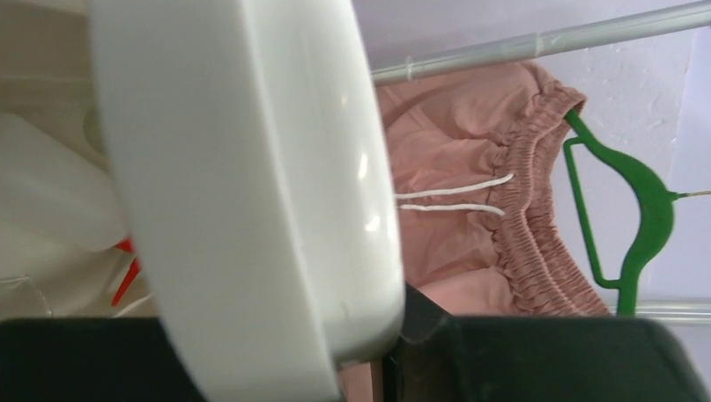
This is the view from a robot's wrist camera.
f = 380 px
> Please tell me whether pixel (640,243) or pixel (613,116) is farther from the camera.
Pixel (613,116).
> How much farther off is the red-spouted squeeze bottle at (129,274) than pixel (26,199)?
87 mm.
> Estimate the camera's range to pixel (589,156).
394 mm.
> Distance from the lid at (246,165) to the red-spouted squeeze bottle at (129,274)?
322 mm.
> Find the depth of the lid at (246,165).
51 mm.
